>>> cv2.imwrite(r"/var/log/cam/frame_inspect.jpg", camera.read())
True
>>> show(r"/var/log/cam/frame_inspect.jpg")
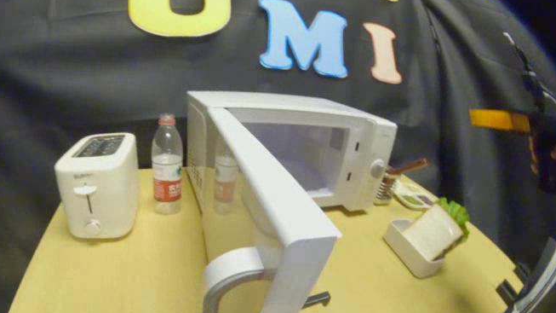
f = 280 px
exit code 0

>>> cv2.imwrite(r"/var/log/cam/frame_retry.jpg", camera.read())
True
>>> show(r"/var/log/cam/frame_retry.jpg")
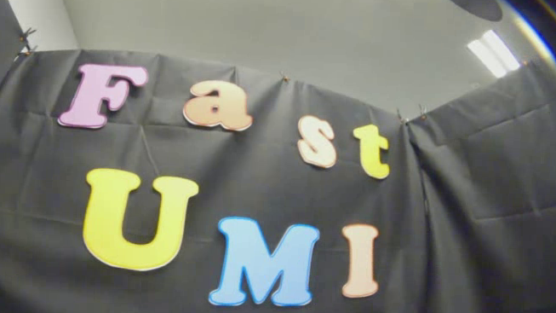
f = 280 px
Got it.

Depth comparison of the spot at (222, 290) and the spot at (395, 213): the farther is the spot at (395, 213).
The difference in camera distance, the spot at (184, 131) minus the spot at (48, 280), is 44.6 centimetres.
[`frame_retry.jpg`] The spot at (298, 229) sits 89.6 centimetres from the camera.
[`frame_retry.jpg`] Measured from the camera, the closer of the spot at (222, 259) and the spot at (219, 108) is the spot at (222, 259).
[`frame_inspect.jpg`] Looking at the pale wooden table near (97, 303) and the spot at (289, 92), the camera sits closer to the pale wooden table near (97, 303).
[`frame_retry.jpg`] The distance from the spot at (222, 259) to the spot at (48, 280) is 53.2 centimetres.
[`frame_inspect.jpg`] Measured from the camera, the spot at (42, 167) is 56.6 centimetres away.
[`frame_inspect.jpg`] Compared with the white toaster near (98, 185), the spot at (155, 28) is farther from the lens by 27.4 centimetres.
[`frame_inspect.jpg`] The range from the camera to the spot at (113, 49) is 59.5 centimetres.
